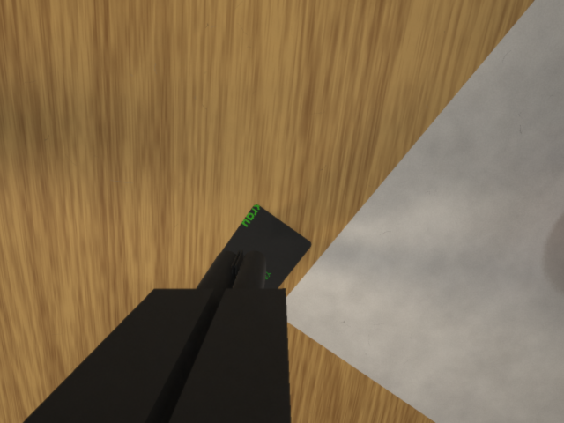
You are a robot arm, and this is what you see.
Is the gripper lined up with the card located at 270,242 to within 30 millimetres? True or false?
true

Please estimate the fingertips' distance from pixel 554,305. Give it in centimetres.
24.7 centimetres

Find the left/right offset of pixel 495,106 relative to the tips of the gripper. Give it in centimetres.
16.8 centimetres right

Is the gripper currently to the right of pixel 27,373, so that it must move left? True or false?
true

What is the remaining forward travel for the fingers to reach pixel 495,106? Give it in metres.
0.037 metres

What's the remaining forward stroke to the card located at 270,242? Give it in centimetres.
3.3 centimetres

